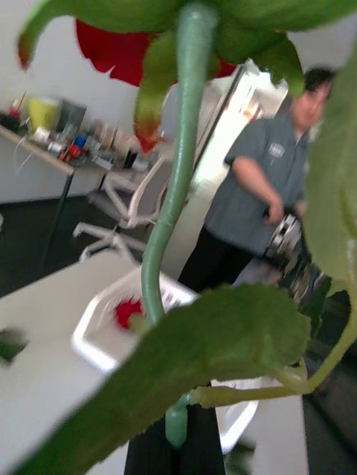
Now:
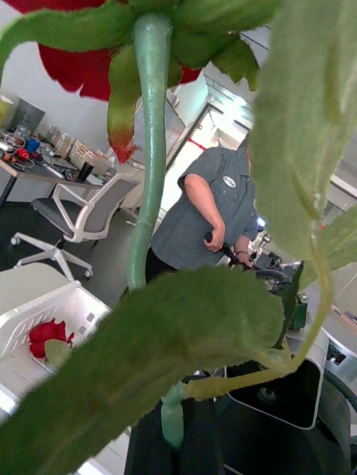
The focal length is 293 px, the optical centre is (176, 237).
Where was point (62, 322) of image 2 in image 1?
[138, 301]
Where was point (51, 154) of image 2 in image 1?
[97, 146]
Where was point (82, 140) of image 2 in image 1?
[122, 128]
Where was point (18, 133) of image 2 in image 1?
[67, 132]
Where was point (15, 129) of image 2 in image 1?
[63, 128]
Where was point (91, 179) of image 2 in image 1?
[137, 165]
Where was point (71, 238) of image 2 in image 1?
[126, 224]
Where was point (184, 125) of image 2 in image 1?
[220, 92]
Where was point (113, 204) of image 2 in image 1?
[161, 186]
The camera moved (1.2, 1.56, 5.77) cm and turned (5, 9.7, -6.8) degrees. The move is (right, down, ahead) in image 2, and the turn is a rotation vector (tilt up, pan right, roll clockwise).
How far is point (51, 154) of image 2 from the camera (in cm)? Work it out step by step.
Match in image 1: (97, 146)
Lens distortion: small
With the camera's turn undone = (97, 146) rotated by (-5, -9.7, 6.8) degrees = (54, 157)
Shift in x = 54 − 51 = 3 px, too small to triangulate
Depth ≈ 237.4 cm
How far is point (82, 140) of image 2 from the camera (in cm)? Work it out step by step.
Match in image 1: (122, 128)
Lens distortion: small
With the camera's turn undone = (122, 128) rotated by (-5, -9.7, 6.8) degrees = (83, 144)
Shift in y = 144 − 140 = 4 px, too small to triangulate
Depth ≈ 316.0 cm
